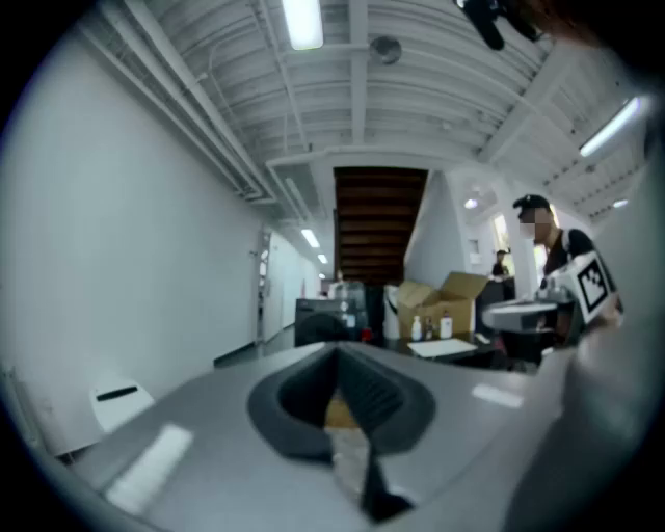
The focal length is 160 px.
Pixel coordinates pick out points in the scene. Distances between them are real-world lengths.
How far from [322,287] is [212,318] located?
4303 mm

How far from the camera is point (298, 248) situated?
453.4 cm

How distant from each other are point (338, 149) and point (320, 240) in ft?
10.421

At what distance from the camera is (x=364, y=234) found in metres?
2.620

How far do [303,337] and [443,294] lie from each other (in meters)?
1.551

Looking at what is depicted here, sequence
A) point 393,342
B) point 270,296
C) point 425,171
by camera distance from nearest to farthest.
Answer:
point 393,342
point 425,171
point 270,296

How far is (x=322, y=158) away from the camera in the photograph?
1523mm

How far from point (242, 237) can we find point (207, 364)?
66.66 inches

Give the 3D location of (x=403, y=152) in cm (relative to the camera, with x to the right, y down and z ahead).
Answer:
(75.5, -123.0, 137.6)

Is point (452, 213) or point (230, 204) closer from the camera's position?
point (452, 213)

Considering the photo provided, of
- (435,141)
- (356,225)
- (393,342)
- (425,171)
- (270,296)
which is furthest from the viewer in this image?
(270,296)

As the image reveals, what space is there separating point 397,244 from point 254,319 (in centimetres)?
275.7

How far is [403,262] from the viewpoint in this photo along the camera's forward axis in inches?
115.79

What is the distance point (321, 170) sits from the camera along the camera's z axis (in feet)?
5.672

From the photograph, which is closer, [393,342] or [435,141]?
[393,342]

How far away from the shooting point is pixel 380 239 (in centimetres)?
259.0

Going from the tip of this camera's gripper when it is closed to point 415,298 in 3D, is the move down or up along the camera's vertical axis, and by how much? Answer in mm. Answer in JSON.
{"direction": "down", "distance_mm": 221}

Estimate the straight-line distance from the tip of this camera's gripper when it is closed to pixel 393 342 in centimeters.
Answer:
114.4

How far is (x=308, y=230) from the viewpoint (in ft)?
10.960

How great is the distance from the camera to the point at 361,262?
9.768ft

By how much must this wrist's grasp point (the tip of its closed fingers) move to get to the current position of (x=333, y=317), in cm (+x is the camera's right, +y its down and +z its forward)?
(-1.1, 41.2, 127.6)

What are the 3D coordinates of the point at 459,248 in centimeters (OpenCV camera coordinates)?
(136.8, -19.2, 141.9)

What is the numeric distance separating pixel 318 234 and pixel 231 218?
2.557 meters

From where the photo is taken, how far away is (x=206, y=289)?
1417mm

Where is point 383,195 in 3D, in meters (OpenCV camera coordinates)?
(0.704, -0.985, 2.011)

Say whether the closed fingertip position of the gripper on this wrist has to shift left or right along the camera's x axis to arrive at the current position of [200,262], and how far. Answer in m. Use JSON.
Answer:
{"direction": "left", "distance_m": 1.390}

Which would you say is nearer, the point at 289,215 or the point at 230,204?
the point at 230,204
